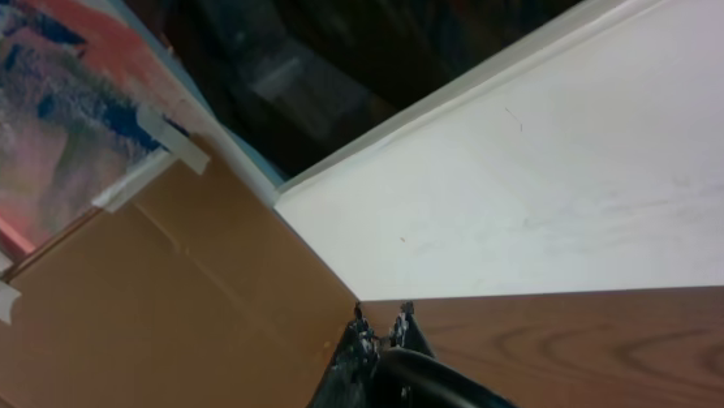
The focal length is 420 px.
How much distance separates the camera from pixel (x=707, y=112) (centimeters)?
39.1 centimeters.

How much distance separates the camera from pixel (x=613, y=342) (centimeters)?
53.8 centimeters.

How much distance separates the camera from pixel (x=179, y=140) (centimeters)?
99.1 centimeters.

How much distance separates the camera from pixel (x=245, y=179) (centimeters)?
106.0 centimeters.

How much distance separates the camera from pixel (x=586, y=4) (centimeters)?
42.9 centimeters.

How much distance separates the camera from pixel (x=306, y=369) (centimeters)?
104.2 centimeters.

